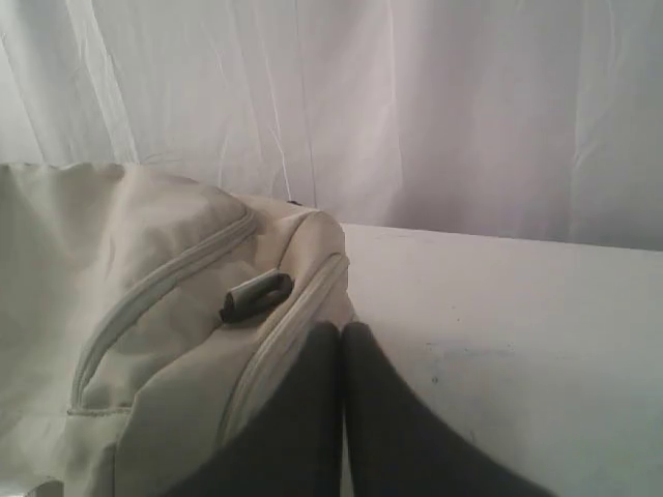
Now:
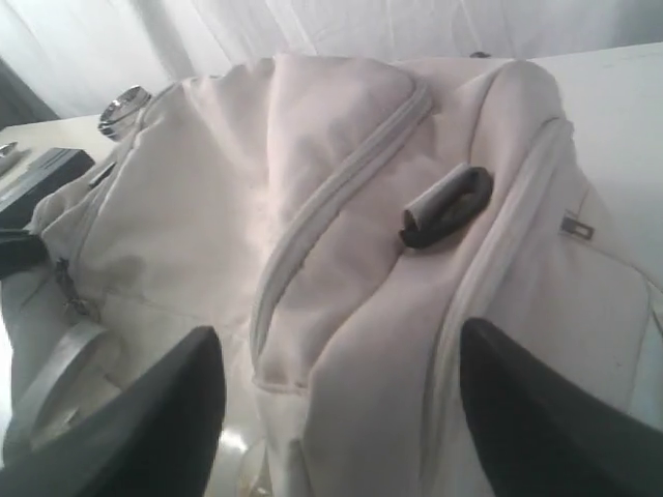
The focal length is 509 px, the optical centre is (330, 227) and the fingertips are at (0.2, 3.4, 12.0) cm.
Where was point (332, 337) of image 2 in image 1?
[157, 373]
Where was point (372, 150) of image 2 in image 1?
[208, 248]
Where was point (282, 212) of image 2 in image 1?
[123, 280]
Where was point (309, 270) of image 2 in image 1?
[141, 327]
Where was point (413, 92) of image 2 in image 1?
[244, 216]
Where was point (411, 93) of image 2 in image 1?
[243, 216]
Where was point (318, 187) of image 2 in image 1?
[160, 266]
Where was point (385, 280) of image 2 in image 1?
[203, 341]
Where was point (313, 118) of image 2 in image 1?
[162, 216]
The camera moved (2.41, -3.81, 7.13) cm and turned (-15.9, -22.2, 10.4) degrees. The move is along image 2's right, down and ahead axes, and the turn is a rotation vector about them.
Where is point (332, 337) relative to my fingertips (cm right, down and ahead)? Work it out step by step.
Match in image 1: (157, 373)
Lens distortion: small
With the camera's turn undone = (157, 373) rotated by (15.9, 22.2, -10.4) degrees = (378, 233)
Shift in y = 233 - 337 = -104 px
Pixels from centre = 233 - 227 = 6 px
Depth = (focal length · move down - pixels from centre · move ahead) / shift = (509 · (-3.81) - 6 · 7.13) / (-104) = (-1939.29 - 42.78) / (-104) = -1982.07 / (-104) = 19.1 cm
Right of the camera = (x - centre x) · depth / focal length = (332 - 330) · 19.1 / 509 = 0.1 cm
Down from the camera = (y - centre y) · depth / focal length = (337 - 227) · 19.1 / 509 = 4.1 cm
Offset = (right, down, depth) - fingertips = (0.1, 4.1, 19.1) - (0.2, 3.4, 12.0) = (-0.1, 0.7, 7.1) cm
Between the fingers? no
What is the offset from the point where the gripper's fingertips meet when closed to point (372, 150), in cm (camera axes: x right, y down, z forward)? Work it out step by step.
Match in image 1: (208, 248)
Lens distortion: small
With the camera's turn undone = (208, 248) rotated by (15.9, 22.2, -10.4) degrees = (400, 108)
Shift in y = 108 - 150 = -42 px
Pixels from centre = 108 - 227 = -119 px
Depth = (focal length · move down - pixels from centre · move ahead) / shift = (509 · (-3.81) - (-119) · 7.13) / (-42) = (-1939.29 - (-848.47)) / (-42) = -1090.82 / (-42) = 26.0 cm
Right of the camera = (x - centre x) · depth / focal length = (372 - 330) · 26.0 / 509 = 2.1 cm
Down from the camera = (y - centre y) · depth / focal length = (150 - 227) · 26.0 / 509 = -3.9 cm
Offset = (right, down, depth) - fingertips = (2.1, -3.9, 26.0) - (0.2, 3.4, 12.0) = (1.9, -7.3, 14.0) cm
Between the fingers? no
